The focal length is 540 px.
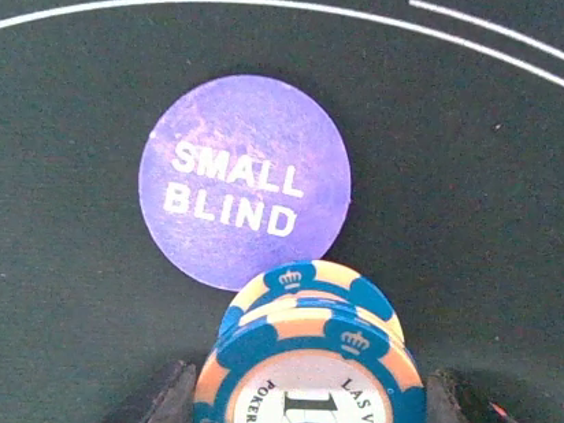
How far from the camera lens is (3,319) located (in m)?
0.13

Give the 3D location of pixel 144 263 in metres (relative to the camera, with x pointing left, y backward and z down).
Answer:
(0.031, -0.125, 0.012)

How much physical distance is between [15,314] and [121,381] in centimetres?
3.0

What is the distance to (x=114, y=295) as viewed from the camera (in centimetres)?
12.6

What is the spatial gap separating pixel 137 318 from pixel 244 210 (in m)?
0.04

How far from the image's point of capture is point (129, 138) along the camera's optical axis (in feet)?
0.41

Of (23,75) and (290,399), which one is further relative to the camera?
(23,75)

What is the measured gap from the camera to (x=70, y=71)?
5.01 inches

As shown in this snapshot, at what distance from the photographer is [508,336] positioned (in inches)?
4.40

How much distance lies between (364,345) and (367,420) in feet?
0.04

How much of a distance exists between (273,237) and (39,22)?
0.250 ft

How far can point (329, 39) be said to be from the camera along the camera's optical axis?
11.7 centimetres

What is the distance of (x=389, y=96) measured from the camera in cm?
11.5

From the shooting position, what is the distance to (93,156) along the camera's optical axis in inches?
4.98

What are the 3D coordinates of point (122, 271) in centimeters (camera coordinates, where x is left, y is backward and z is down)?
(3.7, -12.6, 1.4)

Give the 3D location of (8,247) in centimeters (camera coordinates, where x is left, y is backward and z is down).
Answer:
(6.5, -13.0, 0.8)

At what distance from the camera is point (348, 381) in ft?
0.28

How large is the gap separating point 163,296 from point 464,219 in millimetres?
69

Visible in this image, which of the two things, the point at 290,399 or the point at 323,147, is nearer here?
the point at 290,399

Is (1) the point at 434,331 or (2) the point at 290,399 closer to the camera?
(2) the point at 290,399
